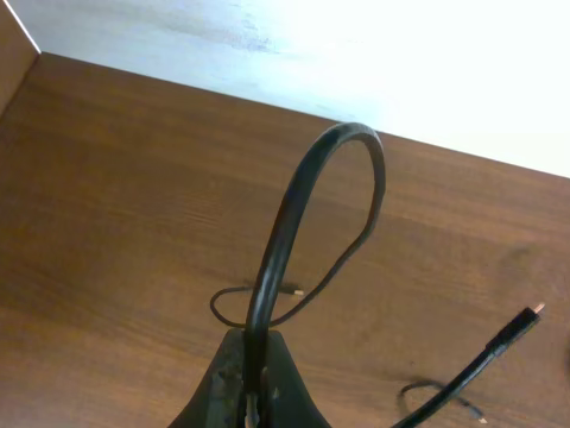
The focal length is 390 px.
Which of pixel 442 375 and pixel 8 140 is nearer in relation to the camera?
pixel 442 375

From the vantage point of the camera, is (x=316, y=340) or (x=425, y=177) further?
(x=425, y=177)

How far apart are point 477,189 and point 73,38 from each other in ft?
2.340

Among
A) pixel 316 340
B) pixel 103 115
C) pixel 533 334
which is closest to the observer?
pixel 316 340

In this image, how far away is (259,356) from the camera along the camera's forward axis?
0.260 ft

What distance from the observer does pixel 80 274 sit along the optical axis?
0.530 m

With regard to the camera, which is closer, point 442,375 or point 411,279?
point 442,375

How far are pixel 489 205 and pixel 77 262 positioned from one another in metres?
0.642

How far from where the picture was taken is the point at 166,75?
0.656 metres

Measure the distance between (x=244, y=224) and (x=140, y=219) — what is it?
6.15 inches

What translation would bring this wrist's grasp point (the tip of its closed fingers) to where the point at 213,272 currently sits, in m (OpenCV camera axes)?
(-0.098, 0.051, 0.457)

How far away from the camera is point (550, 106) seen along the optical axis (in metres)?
0.542

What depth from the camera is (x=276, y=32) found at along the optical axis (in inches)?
20.50

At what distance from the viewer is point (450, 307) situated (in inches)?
22.43

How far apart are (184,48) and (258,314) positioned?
59.0 cm

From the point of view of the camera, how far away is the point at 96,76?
657 mm

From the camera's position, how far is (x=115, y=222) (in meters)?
0.563

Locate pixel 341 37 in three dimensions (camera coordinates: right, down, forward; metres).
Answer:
(0.073, -0.230, 0.507)

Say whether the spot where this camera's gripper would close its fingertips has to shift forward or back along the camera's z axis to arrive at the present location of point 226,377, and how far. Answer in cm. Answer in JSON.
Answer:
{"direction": "back", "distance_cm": 2.7}

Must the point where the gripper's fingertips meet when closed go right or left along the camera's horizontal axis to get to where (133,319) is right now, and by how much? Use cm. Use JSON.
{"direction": "left", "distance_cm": 20.1}

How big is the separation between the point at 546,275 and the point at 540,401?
0.596ft

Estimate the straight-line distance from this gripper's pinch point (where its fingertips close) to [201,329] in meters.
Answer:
0.457

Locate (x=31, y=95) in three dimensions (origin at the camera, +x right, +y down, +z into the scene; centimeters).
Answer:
(-43.4, -20.2, 63.0)

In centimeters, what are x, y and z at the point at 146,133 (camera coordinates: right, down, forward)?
(-22.9, -13.3, 62.5)

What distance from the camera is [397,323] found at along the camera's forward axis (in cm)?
55.2

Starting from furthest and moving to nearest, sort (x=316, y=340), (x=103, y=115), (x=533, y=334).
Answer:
(x=103, y=115), (x=533, y=334), (x=316, y=340)

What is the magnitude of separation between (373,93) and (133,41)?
382 millimetres
